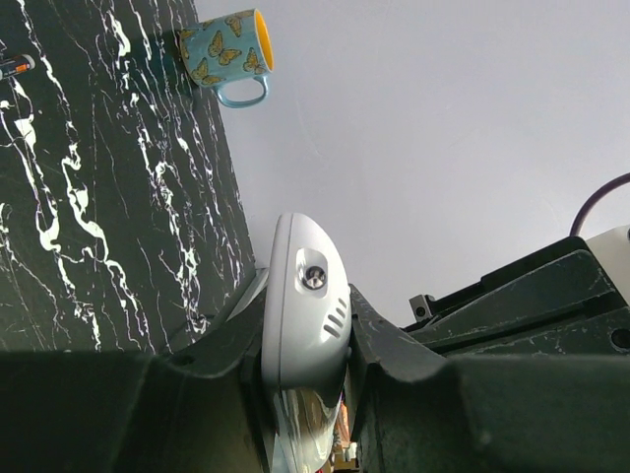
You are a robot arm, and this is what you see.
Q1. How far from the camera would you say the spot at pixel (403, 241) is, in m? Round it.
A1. 0.77 m

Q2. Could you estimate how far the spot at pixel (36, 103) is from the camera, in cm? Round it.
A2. 28 cm

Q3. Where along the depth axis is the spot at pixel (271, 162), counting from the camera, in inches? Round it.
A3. 29 in

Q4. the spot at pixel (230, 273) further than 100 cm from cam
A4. No

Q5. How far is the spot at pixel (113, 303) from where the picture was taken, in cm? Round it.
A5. 33 cm

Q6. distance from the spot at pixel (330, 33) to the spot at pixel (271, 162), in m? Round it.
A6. 0.25 m

